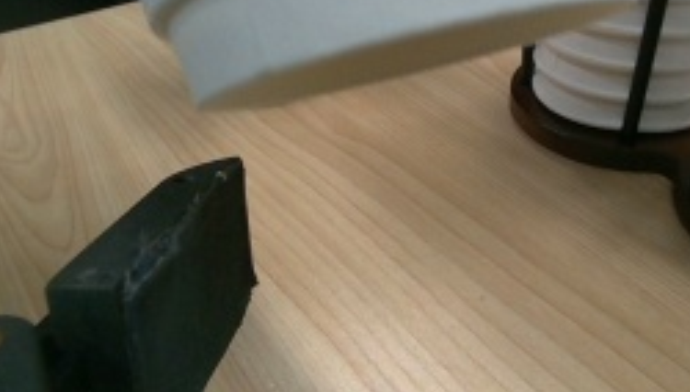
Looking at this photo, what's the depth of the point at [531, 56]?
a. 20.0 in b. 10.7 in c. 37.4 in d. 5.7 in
b.
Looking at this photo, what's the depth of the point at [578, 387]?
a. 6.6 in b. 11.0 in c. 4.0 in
a.
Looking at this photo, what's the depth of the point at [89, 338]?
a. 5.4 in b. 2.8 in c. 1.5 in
b.
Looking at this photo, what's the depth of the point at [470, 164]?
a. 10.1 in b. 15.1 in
a.
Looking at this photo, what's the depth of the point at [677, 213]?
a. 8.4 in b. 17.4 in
a.
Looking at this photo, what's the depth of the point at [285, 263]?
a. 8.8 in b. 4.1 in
a.
